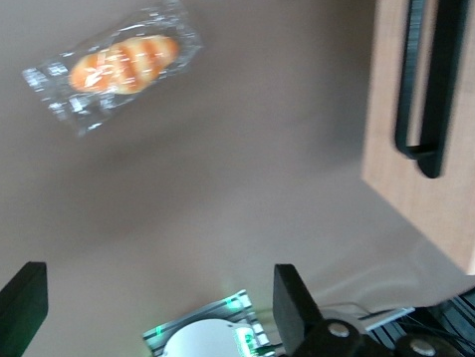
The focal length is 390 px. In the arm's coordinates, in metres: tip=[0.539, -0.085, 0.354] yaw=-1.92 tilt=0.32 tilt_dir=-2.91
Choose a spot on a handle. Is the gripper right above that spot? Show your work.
Handle: at (432, 42)
Where the gripper would land: (123, 56)
Gap right in the picture ≈ 0.224 m
Gap up in the picture ≈ 0.051 m
Picture right, in the arm's axes = (cos(yaw), sin(yaw)) = (cos(-1.92), sin(-1.92)) = (-0.342, -0.940)
Picture up, in the arm's axes = (-sin(yaw), cos(yaw)) = (0.940, -0.342)
Move = gap right × picture right + gap up × picture up = 0.224 × (-0.342, -0.940) + 0.051 × (0.940, -0.342) = (-0.029, -0.228) m
New position = tip + move = (0.539, -0.085) + (-0.029, -0.228) = (0.510, -0.313) m
Distance to move = √((-0.029)² + (-0.228)²) = 0.230 m
Lined up (within 0.02 m)? 0.230 ≥ 0.02, so no
